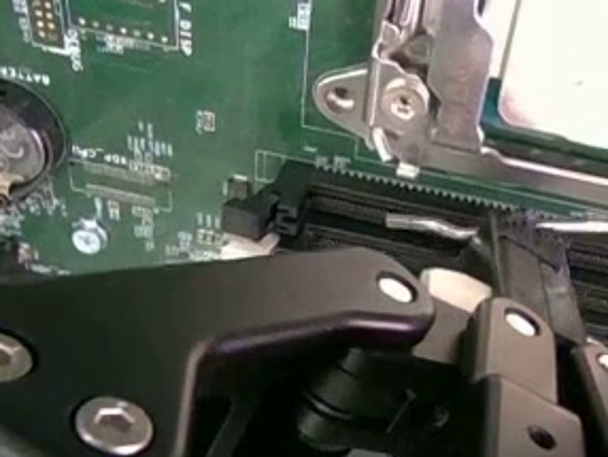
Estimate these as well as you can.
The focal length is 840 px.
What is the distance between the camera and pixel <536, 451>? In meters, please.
0.086
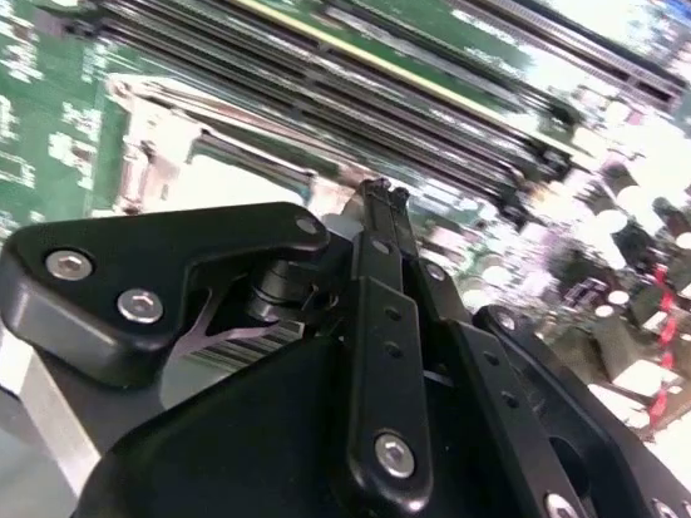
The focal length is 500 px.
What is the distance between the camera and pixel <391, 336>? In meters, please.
0.086
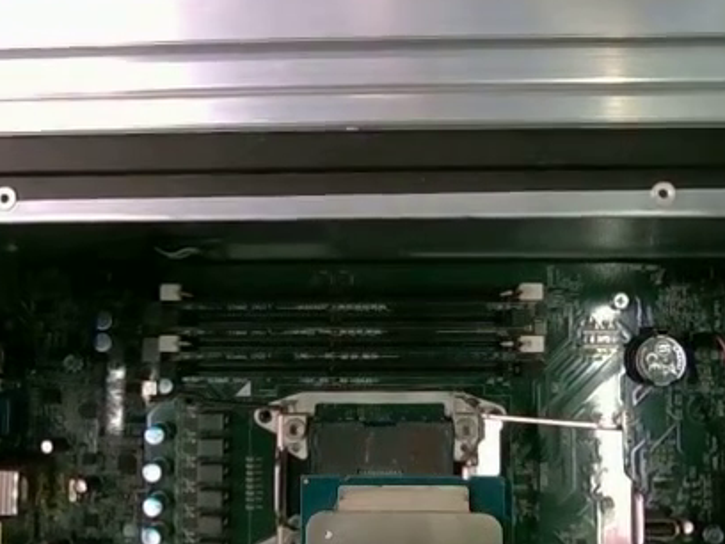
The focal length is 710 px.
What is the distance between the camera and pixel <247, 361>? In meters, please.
0.289
